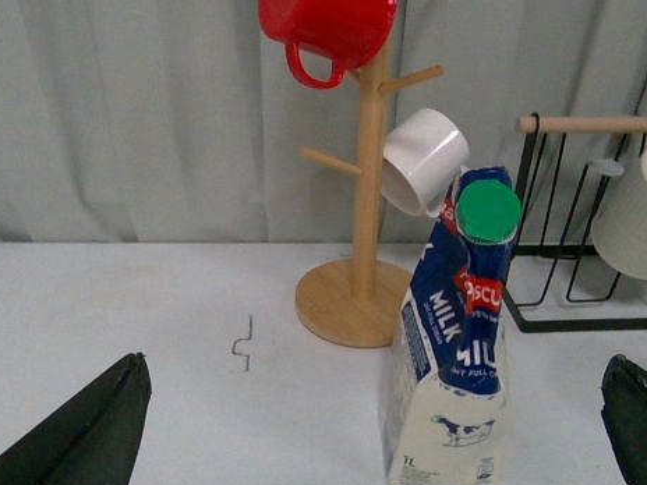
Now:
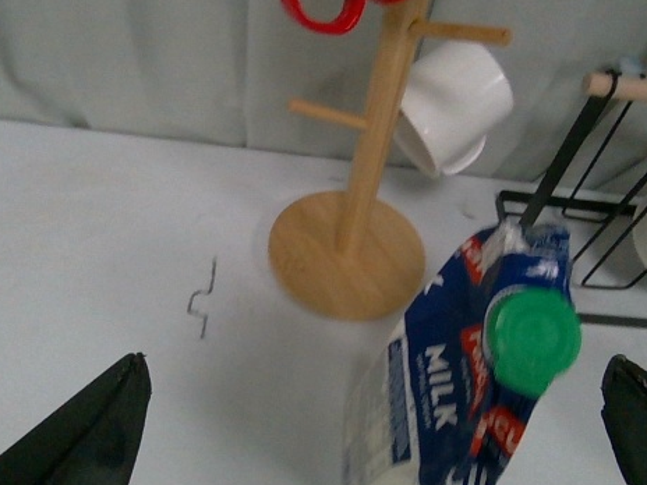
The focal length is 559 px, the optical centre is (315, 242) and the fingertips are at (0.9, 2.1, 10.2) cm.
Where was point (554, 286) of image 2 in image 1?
[495, 177]
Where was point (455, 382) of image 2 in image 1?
[455, 310]
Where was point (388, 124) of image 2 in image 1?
[376, 167]
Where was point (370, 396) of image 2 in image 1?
[394, 362]
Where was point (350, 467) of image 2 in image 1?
[388, 434]
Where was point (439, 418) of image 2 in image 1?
[448, 335]
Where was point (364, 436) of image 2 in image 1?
[394, 393]
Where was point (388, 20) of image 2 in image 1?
[363, 85]
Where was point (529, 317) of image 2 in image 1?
[482, 194]
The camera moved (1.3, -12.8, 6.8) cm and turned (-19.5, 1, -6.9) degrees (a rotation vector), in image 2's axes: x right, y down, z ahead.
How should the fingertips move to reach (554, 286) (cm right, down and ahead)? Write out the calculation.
Match in image 1: (495, 177)
Lens distortion: small
Without the rotation = (495, 177) rotated by (19.5, -1, 6.9) degrees = (521, -6)
Shift in y = -6 - 286 = -292 px
Pixels from centre = -6 - 242 = -248 px
Depth = (focal length * move down - pixels from centre * move ahead) / shift = (559 * (-12.8) - (-248) * 6.8) / (-292) = (-7155.2 - (-1686.4)) / (-292) = -5468.8 / (-292) = 18.7 cm
Right of the camera = (x - centre x) * depth / focal length = (554 - 315) * 18.7 / 559 = 8.0 cm
Down from the camera = (y - centre y) * depth / focal length = (286 - 242) * 18.7 / 559 = 1.5 cm
From the fingertips = (right, down, depth) - fingertips = (8.0, 1.5, 18.7) - (0.9, 2.1, 10.2) = (7.1, -0.6, 8.5) cm
Between the fingers? no
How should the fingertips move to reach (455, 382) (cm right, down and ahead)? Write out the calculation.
Match in image 1: (455, 310)
Lens distortion: small
Without the rotation = (455, 310) rotated by (19.5, -1, 6.9) degrees = (449, 134)
Shift in y = 134 - 382 = -248 px
Pixels from centre = 134 - 242 = -108 px
Depth = (focal length * move down - pixels from centre * move ahead) / shift = (559 * (-12.8) - (-108) * 6.8) / (-248) = (-7155.2 - (-734.4)) / (-248) = -6420.8 / (-248) = 25.9 cm
Right of the camera = (x - centre x) * depth / focal length = (455 - 315) * 25.9 / 559 = 6.5 cm
Down from the camera = (y - centre y) * depth / focal length = (382 - 242) * 25.9 / 559 = 6.5 cm
From the fingertips = (right, down, depth) - fingertips = (6.5, 6.5, 25.9) - (0.9, 2.1, 10.2) = (5.6, 4.4, 15.7) cm
Between the fingers? no
